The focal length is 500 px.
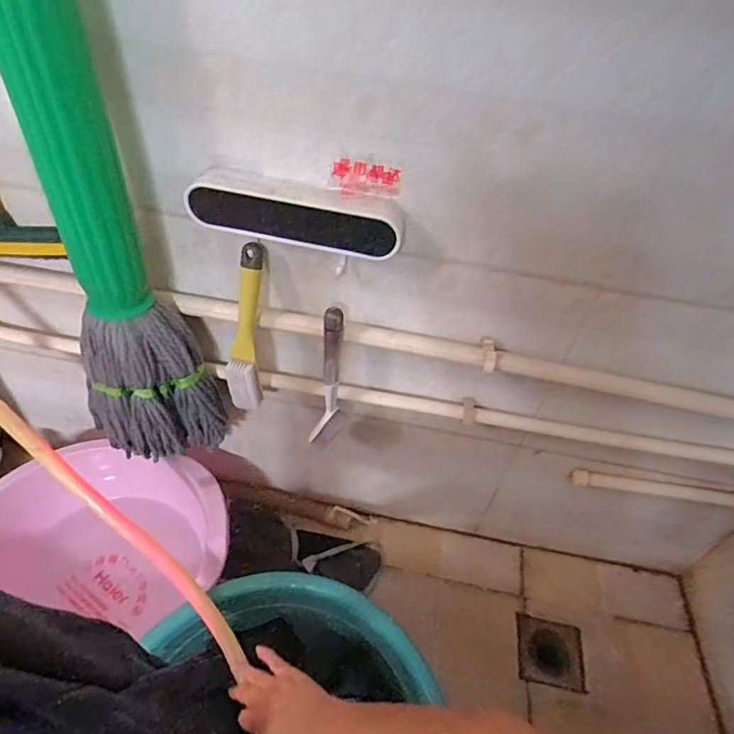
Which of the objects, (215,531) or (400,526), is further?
(400,526)

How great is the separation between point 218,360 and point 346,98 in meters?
0.402

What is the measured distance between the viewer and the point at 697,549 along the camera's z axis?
0.882 metres

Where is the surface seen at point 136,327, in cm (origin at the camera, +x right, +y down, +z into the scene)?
(-27.0, -4.6, 58.0)

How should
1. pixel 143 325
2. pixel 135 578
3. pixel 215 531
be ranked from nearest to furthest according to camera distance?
pixel 143 325
pixel 215 531
pixel 135 578

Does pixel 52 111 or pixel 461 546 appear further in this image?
pixel 461 546

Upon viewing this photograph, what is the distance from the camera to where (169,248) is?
619mm

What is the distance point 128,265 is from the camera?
53.8cm

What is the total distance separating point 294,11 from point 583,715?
1.002 meters

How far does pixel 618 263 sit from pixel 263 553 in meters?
0.737

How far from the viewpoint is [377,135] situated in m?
0.483

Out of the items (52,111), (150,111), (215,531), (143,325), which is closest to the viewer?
(52,111)

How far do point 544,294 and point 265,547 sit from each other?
65.7 centimetres

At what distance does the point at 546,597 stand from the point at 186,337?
0.786 metres

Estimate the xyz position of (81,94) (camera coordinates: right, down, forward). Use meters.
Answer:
(-0.247, -0.236, 0.429)

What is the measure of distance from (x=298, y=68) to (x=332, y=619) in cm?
65.4

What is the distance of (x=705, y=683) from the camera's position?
0.823 metres

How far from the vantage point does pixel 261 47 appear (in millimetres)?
444

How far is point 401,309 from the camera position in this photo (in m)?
0.623

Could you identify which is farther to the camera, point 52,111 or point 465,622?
point 465,622

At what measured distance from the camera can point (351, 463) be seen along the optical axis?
883mm

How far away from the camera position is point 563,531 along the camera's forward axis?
0.918 metres

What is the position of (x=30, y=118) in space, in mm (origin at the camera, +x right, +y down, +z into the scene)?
(-289, -213, 425)
